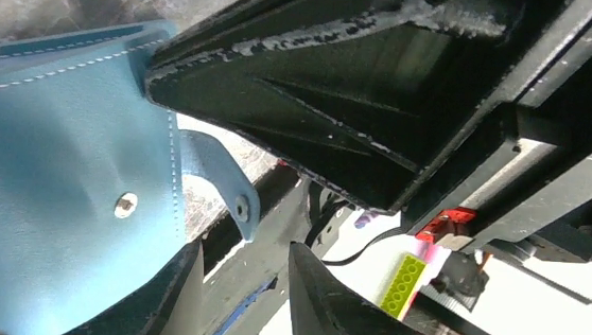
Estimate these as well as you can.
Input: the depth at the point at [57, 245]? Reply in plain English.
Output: Somewhere near 12.8 centimeters.
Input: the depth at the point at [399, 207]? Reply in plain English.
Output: Somewhere near 12.9 centimeters.
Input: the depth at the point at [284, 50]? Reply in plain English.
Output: Somewhere near 10.9 centimeters.
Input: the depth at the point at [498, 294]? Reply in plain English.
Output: Somewhere near 367.1 centimeters.
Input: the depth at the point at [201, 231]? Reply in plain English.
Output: Somewhere near 22.4 centimeters.
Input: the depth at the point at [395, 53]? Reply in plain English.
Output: Somewhere near 10.6 centimeters.
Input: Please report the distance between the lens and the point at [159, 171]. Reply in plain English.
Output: The depth is 15.1 centimeters.
